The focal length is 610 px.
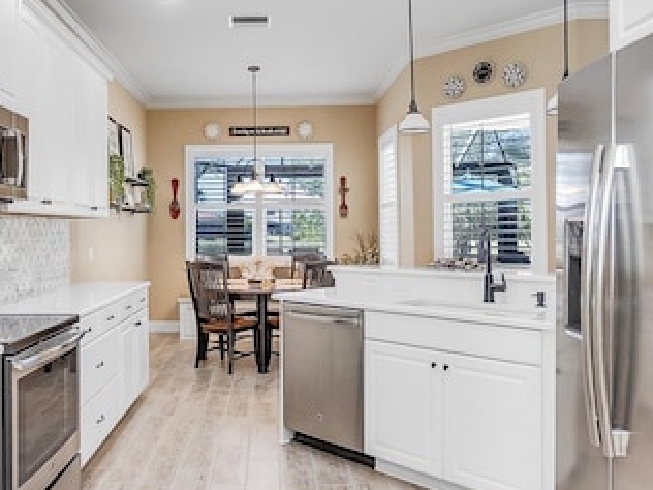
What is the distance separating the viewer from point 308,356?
3.60m

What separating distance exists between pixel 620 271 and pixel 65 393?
2.07 meters

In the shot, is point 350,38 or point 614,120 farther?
point 350,38

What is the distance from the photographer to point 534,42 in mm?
5270

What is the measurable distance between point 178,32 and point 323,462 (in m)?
3.57

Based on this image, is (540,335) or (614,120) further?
(540,335)

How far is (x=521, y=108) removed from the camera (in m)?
5.33

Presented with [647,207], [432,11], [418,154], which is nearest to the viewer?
[647,207]

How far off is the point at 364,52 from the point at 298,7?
1440 mm

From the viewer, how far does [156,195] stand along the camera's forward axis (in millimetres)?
7476

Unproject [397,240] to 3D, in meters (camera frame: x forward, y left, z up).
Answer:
(6.51, -0.67, 0.04)

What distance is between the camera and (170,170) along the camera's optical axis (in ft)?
24.8

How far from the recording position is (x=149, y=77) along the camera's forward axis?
641cm

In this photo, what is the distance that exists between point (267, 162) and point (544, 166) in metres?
3.57

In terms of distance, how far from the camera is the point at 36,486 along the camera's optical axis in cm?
214

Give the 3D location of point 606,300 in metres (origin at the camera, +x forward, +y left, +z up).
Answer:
(1.75, -0.70, -0.15)

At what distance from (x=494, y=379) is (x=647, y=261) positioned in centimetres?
137

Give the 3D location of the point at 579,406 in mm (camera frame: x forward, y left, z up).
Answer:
(1958, -716, -476)

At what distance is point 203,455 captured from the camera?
3.43 m

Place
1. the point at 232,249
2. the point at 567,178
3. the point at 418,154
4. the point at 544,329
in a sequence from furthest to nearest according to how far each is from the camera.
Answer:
1. the point at 232,249
2. the point at 418,154
3. the point at 544,329
4. the point at 567,178

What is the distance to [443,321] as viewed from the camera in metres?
3.05

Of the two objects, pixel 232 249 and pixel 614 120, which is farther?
pixel 232 249

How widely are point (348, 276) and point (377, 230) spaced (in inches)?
149
